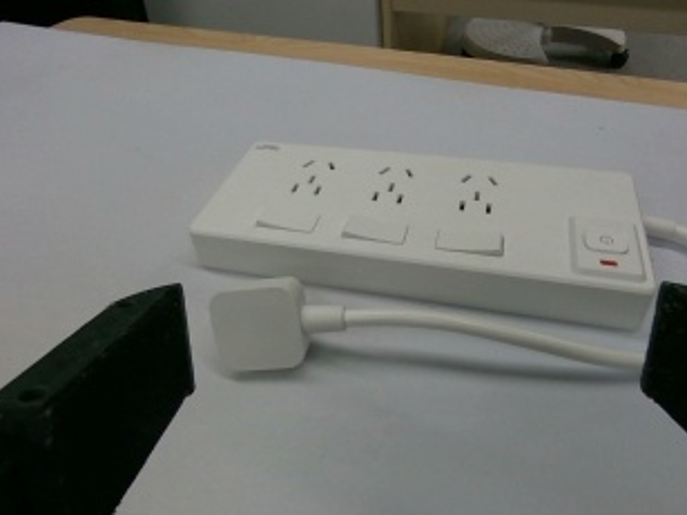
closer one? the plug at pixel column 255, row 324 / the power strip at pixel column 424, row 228 plug
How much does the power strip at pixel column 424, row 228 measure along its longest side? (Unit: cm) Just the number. 20.9
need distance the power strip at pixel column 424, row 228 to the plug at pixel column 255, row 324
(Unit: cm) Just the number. 8.9
